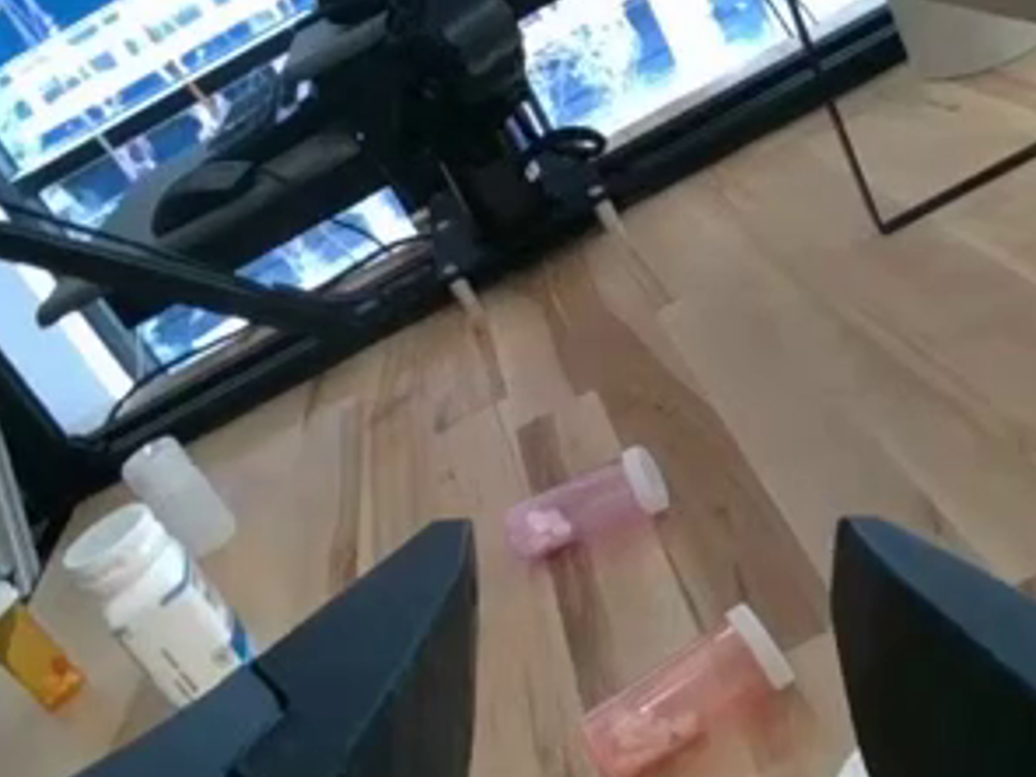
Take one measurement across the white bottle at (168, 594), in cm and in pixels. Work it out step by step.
Actual span ≈ 3.8 cm
Endpoints: (118, 632), (199, 571)
Span in pixels = √((199 − 118)² + (632 − 571)²) = 101 px
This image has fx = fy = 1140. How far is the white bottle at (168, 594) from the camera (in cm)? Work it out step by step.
Depth = focal length × actual span ÷ span in pixels = 1140 × 3.8 ÷ 101 = 42.9 cm
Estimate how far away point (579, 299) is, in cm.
65.6
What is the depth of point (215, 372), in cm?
79.7
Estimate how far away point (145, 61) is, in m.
2.453
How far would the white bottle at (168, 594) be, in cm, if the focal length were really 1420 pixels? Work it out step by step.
Depth = focal length × actual span ÷ span in pixels = 1420 × 3.8 ÷ 101 = 53.4 cm
